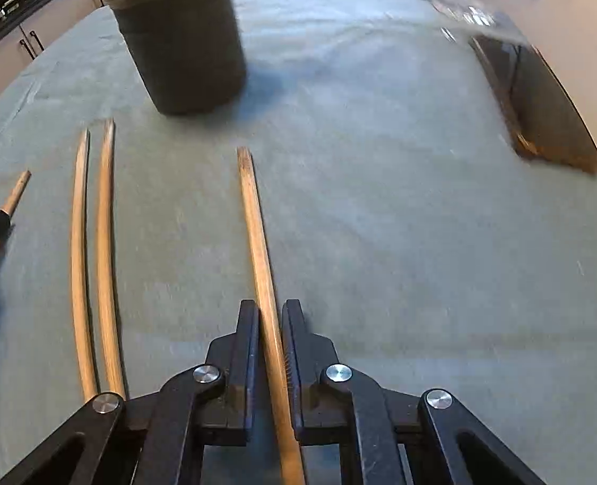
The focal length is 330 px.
The distance between the camera and the single chopstick @ (256, 230) comes out to 14.8 centimetres.
Looking through the camera, the holder @ (187, 44) is about 15.5 centimetres away.
The point at (429, 340) and the point at (443, 215) differ in depth, and the closer of them is the point at (429, 340).
The point at (189, 365) appears at a camera distance of 12.1 centimetres.
The point at (394, 375) sits 11.5 centimetres from the camera.
Between the point at (288, 149) and the point at (510, 431), the object deeper in the scene is the point at (288, 149).
